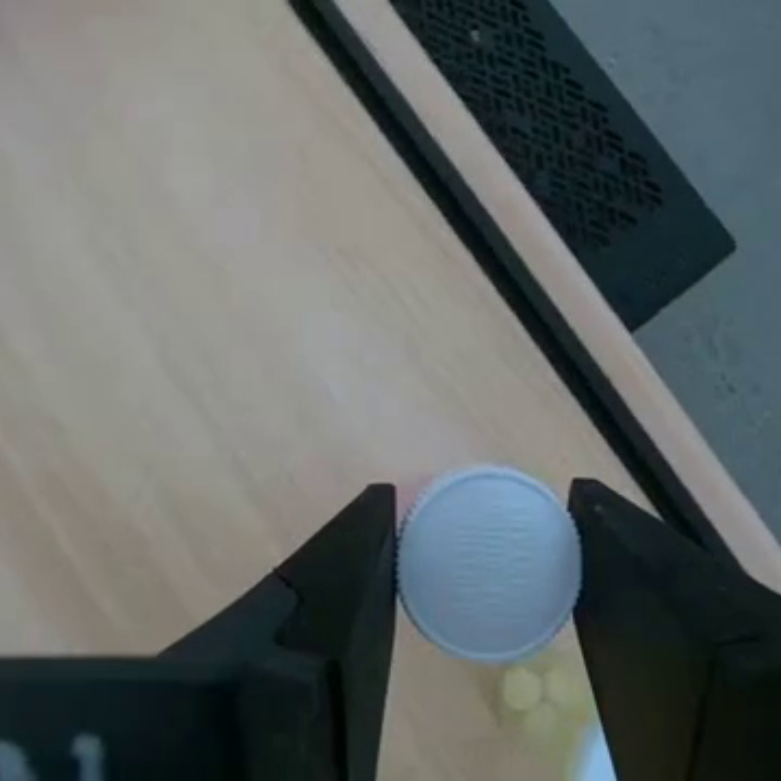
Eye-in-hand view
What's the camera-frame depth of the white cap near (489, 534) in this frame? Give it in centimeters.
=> 9.3
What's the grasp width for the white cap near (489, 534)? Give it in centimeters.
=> 2.4
